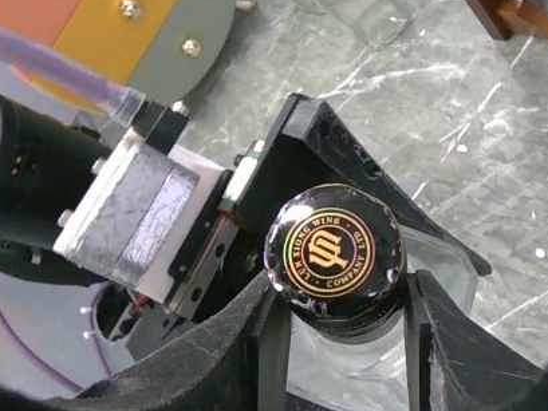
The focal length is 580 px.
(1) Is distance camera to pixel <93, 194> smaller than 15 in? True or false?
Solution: true
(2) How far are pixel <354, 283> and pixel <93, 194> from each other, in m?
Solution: 0.104 m
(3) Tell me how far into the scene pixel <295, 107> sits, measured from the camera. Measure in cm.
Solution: 24.6 cm
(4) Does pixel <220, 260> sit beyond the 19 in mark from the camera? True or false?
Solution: false
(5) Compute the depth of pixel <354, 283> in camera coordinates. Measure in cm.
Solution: 11.5 cm
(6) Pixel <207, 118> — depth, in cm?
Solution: 69.9 cm
